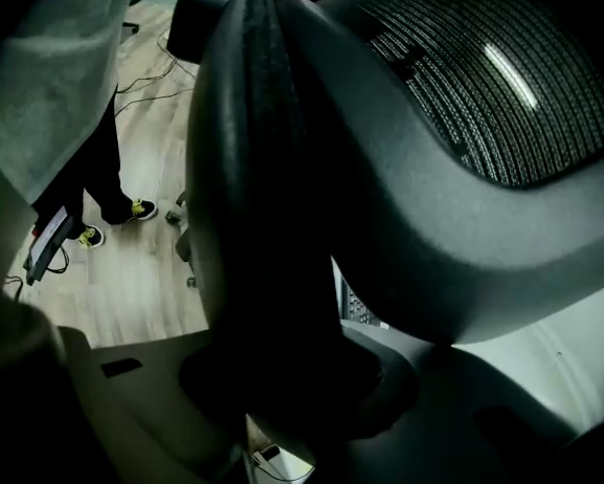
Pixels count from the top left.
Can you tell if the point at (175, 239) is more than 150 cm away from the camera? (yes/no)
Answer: No.
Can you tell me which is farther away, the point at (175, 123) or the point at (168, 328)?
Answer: The point at (175, 123), it's more distant.
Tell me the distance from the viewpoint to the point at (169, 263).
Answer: I'd say 72.6 cm.
